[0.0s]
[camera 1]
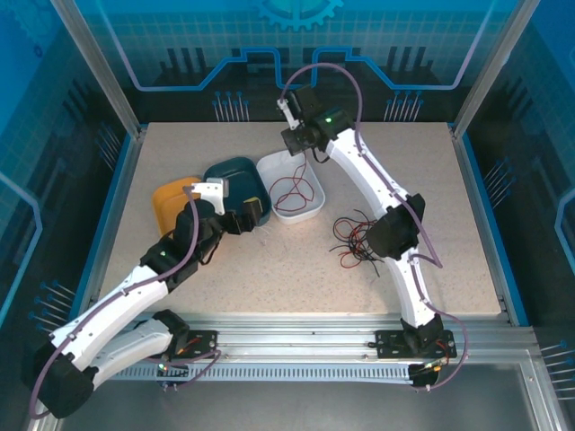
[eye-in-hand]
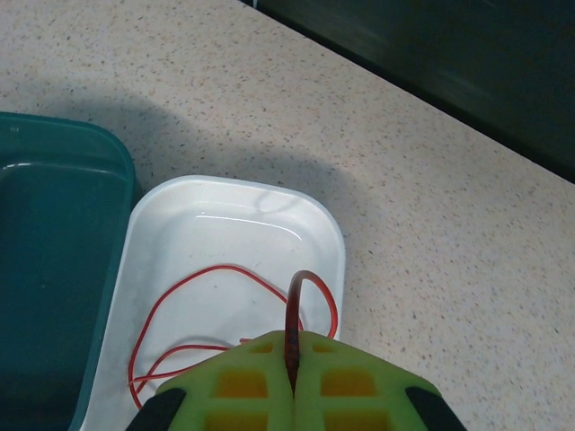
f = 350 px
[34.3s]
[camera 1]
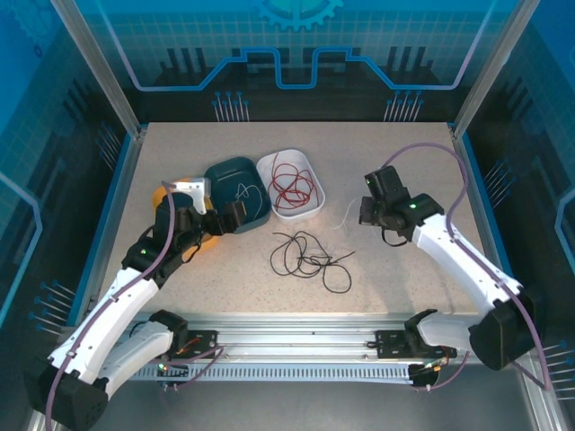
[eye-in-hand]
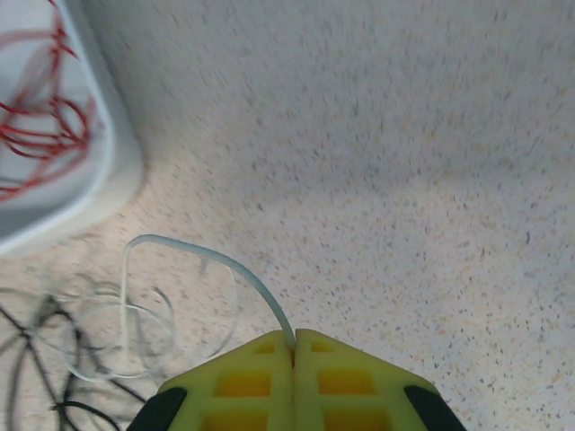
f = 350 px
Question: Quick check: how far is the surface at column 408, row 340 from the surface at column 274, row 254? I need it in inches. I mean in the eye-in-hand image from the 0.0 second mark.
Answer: I'd say 5.7 inches.

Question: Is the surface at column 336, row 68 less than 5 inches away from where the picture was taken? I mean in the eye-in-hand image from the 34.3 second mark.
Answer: nope

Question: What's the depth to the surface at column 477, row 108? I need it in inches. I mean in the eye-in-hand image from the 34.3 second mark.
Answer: The camera is 10.2 inches from the surface at column 477, row 108.

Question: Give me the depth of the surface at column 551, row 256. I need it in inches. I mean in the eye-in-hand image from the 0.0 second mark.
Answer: Approximately 14.1 inches.

